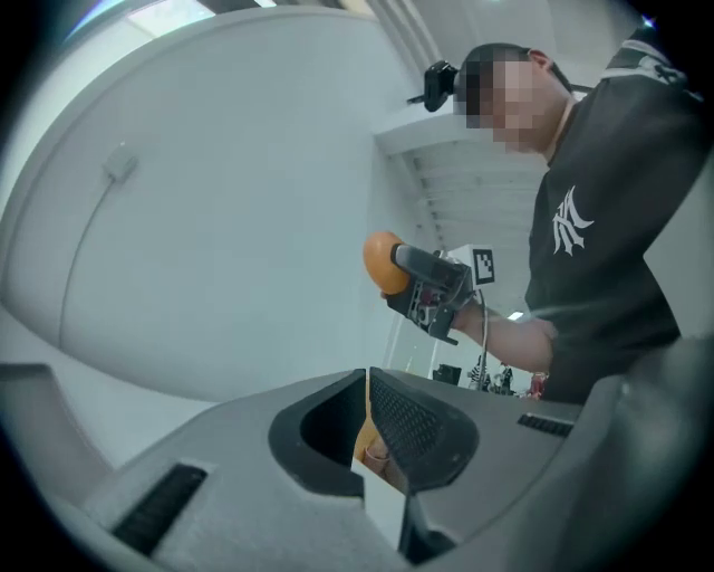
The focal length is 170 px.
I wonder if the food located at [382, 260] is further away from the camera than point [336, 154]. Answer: Nope.
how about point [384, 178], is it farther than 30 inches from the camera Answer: Yep.
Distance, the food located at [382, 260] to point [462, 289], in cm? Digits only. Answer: 11.9
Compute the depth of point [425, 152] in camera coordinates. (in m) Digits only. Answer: 1.179
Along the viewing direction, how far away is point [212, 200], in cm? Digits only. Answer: 41.7
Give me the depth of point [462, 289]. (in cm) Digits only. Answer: 21.2
